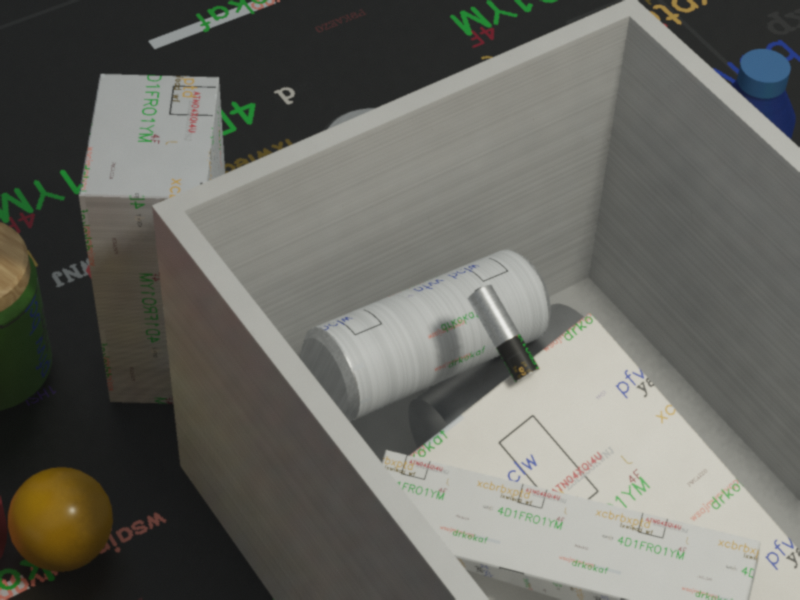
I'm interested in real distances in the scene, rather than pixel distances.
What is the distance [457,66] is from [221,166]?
29.4 centimetres

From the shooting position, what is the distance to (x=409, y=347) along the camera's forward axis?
38.34 inches

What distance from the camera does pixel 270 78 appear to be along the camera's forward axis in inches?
51.18

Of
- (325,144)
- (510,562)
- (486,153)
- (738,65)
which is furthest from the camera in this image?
(738,65)

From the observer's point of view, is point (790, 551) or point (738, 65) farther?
point (738, 65)

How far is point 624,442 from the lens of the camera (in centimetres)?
94.1

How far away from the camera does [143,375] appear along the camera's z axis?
1.092m

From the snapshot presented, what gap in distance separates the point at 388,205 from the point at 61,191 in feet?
1.003

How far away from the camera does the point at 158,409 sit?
1110 mm

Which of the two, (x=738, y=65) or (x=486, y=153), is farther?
(x=738, y=65)

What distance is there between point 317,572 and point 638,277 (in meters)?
0.308

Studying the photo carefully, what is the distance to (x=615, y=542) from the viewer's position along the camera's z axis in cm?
88.5

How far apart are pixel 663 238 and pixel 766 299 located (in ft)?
0.292

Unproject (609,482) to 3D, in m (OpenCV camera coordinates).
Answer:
(0.105, 0.091, 0.934)

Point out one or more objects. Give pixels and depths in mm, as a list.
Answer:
- can [421, 334]: 978 mm
- ball [60, 519]: 997 mm

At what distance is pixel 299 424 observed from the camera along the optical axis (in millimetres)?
860

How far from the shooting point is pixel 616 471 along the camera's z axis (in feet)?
3.070

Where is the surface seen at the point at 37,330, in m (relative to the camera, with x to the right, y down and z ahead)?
(-0.210, 0.018, 1.082)
